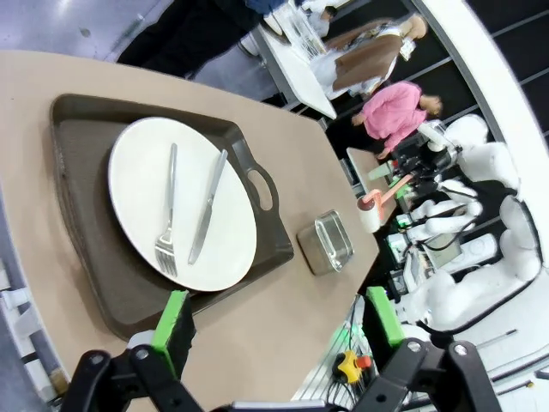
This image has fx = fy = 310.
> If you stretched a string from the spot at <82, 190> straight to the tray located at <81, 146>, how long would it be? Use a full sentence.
The spot at <82, 190> and the tray located at <81, 146> sit about 5.8 cm from each other.
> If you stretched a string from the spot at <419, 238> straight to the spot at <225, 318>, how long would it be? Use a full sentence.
The spot at <419, 238> and the spot at <225, 318> sit about 195.1 cm from each other.
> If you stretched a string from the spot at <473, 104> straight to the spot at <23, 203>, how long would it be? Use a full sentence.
The spot at <473, 104> and the spot at <23, 203> sit about 479.6 cm from each other.
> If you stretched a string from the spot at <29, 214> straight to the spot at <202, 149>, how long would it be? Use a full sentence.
The spot at <29, 214> and the spot at <202, 149> sit about 29.3 cm from each other.
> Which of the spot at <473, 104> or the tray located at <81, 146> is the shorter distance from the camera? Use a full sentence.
In this photo, of the spot at <473, 104> and the tray located at <81, 146>, the one closer to the camera is the tray located at <81, 146>.
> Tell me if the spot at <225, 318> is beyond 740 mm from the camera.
No.
